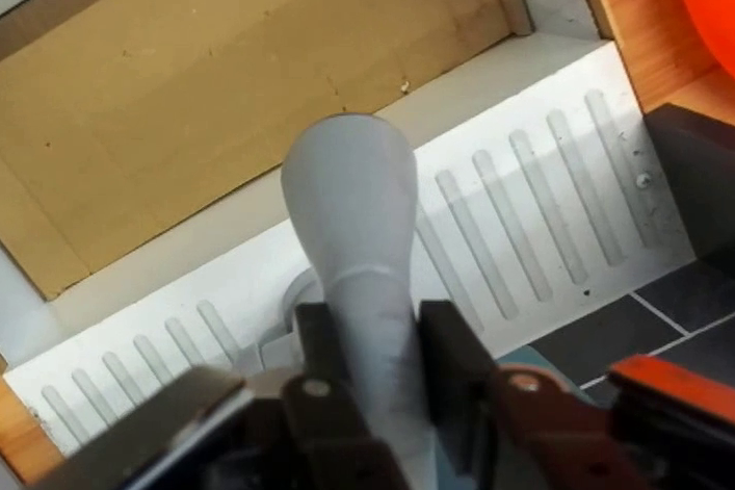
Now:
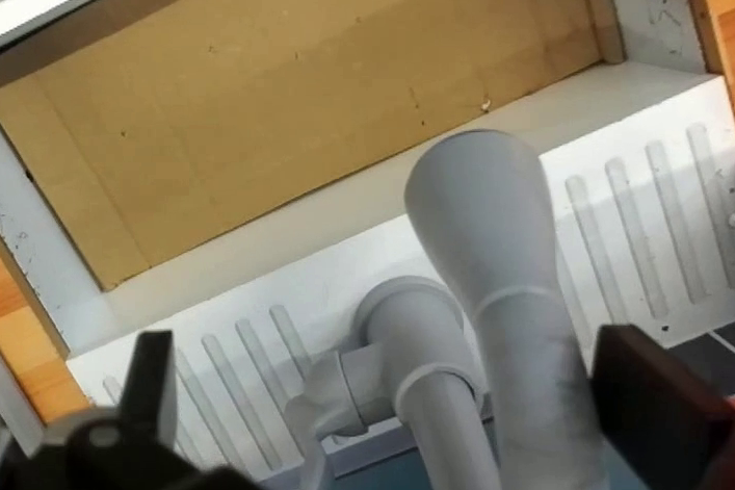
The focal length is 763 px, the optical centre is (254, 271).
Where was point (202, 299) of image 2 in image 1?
[130, 301]
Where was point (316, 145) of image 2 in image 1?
[241, 139]
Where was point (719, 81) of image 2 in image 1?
[611, 46]
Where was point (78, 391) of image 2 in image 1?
[18, 403]
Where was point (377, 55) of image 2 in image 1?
[291, 46]
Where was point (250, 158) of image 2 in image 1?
[176, 158]
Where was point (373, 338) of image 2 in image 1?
[294, 326]
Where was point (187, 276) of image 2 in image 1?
[122, 279]
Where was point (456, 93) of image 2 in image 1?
[374, 77]
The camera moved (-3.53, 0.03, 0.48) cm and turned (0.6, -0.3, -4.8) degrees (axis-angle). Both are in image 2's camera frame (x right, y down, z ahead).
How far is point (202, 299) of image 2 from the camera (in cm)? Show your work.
Same point in image 1: (130, 301)
Lens distortion: small
Without the rotation = (130, 301) rotated by (-0.6, 0.3, 4.8) degrees = (132, 299)
Disparity in x = 132 - 202 = -70 px
Pixels from centre = 132 - 254 = -122 px
Depth = (focal length * move right - pixels from centre * move ahead) / disparity = (763 * (-3.53) - (-122) * 0.48) / (-70) = (-2693.39 - (-58.56)) / (-70) = -2634.83 / (-70) = 37.6 cm
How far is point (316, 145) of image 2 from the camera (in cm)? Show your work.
Same point in image 1: (241, 139)
Lens distortion: small
Without the rotation = (241, 139) rotated by (-0.6, 0.3, 4.8) degrees = (256, 147)
Disparity in x = 256 - 316 = -60 px
Pixels from centre = 256 - 254 = 2 px
Depth = (focal length * move right - pixels from centre * move ahead) / disparity = (763 * (-3.53) - 2 * 0.48) / (-60) = (-2693.39 - 0.96) / (-60) = -2694.35 / (-60) = 44.9 cm
